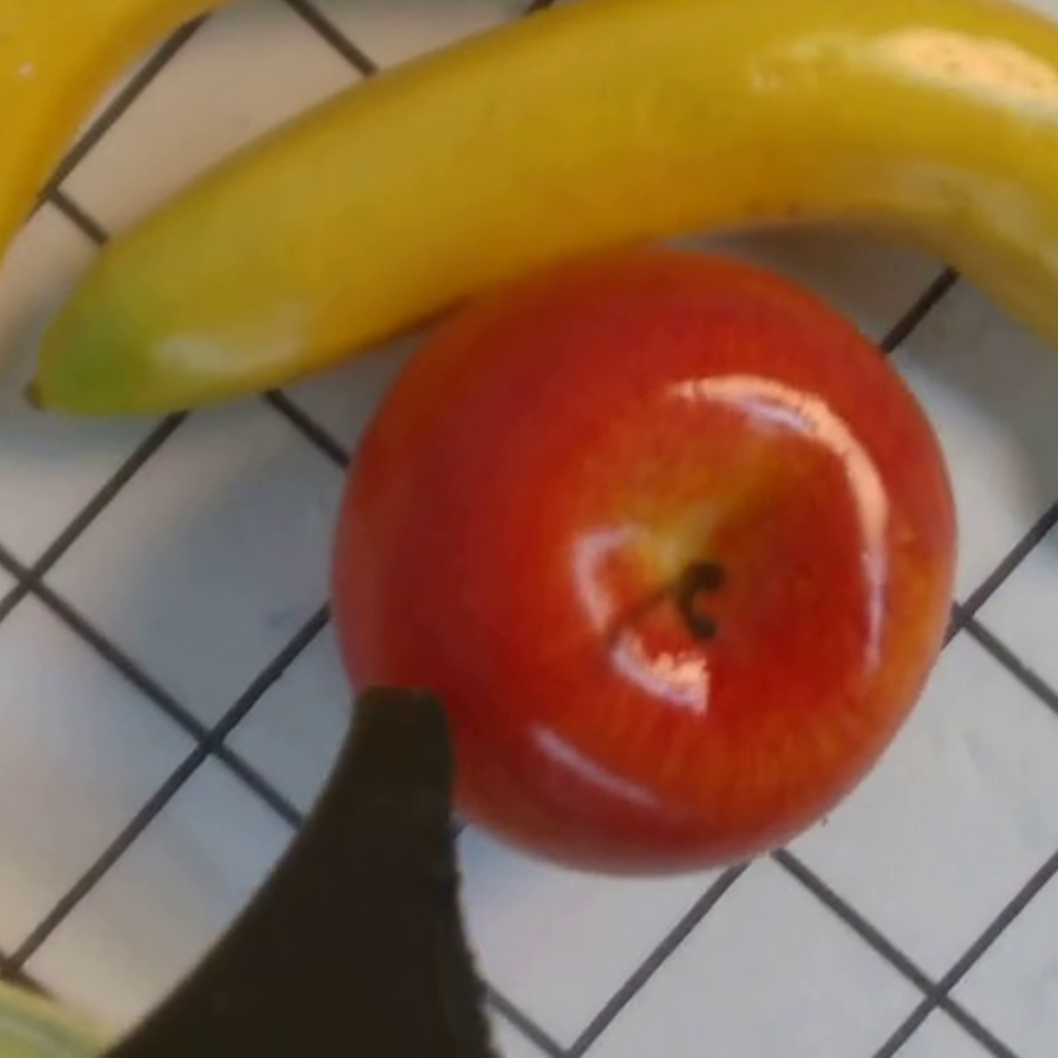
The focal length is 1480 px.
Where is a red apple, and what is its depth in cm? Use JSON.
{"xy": [647, 520], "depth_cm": 15.5}
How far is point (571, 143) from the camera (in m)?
0.20
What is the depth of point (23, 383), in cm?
23.5
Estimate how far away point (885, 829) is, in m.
0.24
